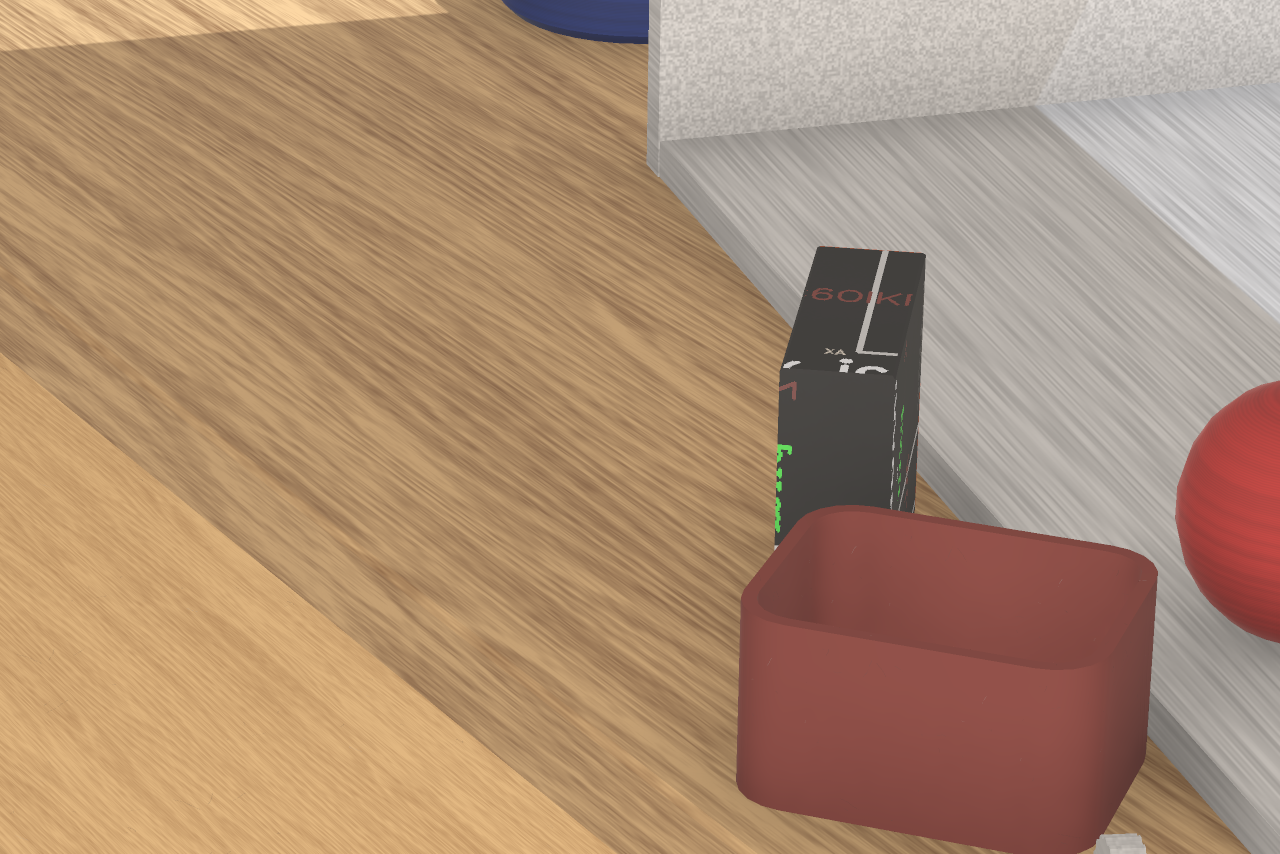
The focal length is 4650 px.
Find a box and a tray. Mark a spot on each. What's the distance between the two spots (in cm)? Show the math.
Box: pixel (851, 386), depth ≈ 115.6 cm
Tray: pixel (943, 704), depth ≈ 108.0 cm
Difference across the image ≈ 7.7 cm
Depth difference = 115.6 - 108.0 = 7.6 cm
Straight-line distance = √(difference across the image² + depth difference²) = √(7.7² + 7.6²) = 10.8 cm
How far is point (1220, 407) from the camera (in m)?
1.299
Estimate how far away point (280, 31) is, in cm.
161.6
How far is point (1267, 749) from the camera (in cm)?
111.2
